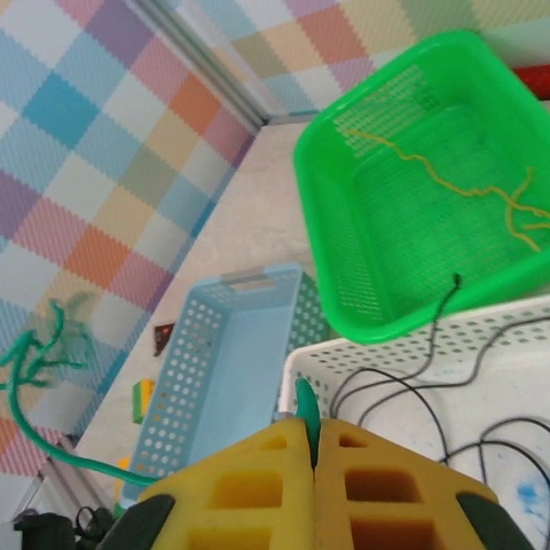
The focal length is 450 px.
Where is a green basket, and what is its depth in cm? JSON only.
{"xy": [329, 229], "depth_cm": 53.9}
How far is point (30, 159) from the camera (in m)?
0.704
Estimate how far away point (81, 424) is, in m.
0.838
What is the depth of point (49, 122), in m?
0.712
